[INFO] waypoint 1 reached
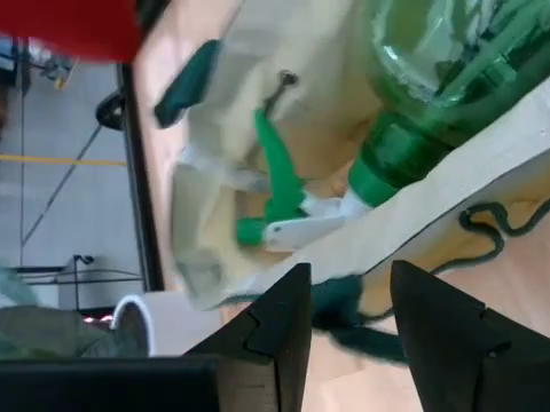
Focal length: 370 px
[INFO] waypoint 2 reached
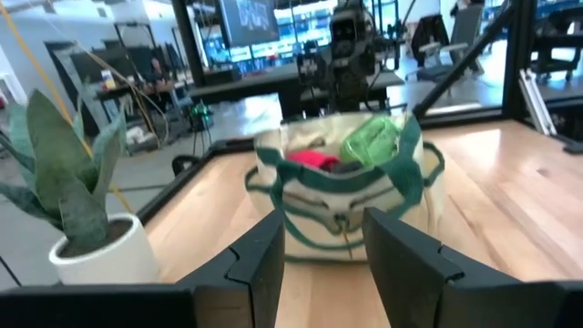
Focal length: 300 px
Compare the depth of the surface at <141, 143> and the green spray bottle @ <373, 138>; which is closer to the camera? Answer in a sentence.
It looks like the green spray bottle @ <373, 138> is nearer.
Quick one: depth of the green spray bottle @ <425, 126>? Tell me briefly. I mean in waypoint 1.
5.4 inches or so.
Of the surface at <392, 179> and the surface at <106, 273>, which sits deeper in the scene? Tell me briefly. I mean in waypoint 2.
Farther: the surface at <106, 273>
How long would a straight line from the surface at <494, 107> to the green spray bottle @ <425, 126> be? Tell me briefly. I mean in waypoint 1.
Roughly 1.0 inches in a straight line.
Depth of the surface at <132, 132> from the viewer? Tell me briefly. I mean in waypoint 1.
Maybe 22.4 inches.
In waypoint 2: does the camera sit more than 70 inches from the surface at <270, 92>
No
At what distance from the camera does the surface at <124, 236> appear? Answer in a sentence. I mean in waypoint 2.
I'd say 13.0 inches.
